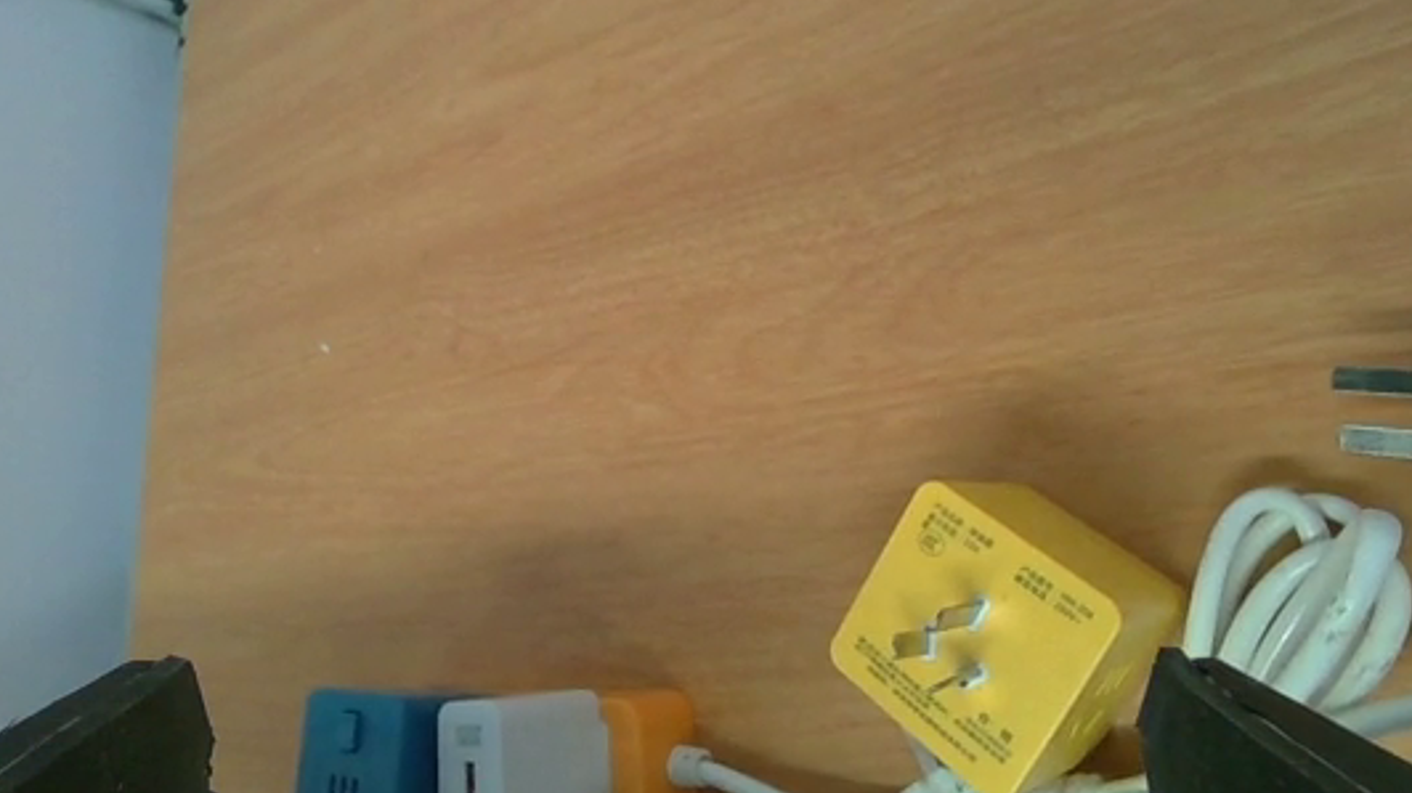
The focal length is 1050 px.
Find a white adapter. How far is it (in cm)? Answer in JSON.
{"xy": [521, 759], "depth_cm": 33.0}
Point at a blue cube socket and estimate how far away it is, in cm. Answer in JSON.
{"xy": [367, 746], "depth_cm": 34.9}
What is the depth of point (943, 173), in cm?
35.3
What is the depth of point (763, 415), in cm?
38.2
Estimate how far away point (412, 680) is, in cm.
47.7
